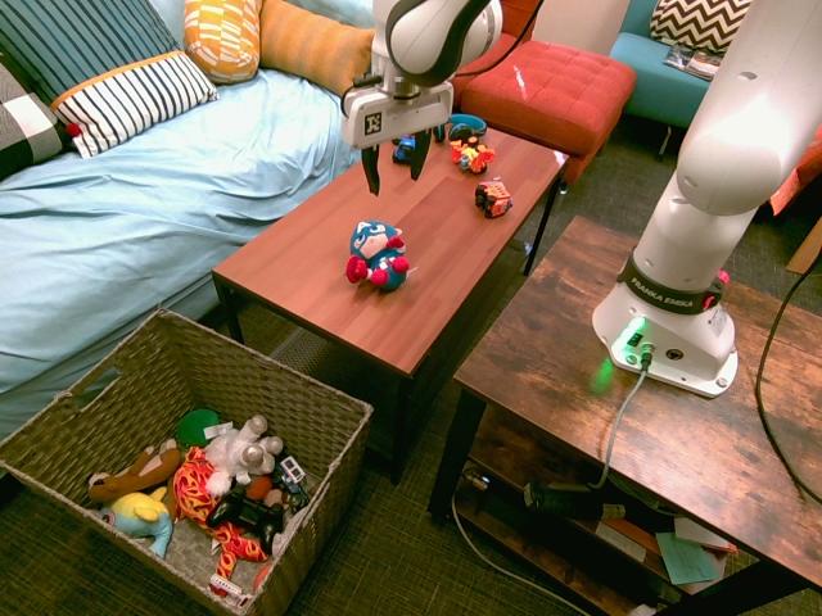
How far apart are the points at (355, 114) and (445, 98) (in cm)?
17.2
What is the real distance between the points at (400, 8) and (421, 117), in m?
0.235
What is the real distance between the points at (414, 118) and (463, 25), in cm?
24.6
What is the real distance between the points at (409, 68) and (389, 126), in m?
0.177
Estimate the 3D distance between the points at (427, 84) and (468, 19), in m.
0.087
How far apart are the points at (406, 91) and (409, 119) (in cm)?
6.4
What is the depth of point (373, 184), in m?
0.839
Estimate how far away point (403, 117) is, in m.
0.775
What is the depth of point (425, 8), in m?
0.551
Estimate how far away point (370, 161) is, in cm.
80.0
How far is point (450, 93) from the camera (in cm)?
80.1
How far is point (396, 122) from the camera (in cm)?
77.1
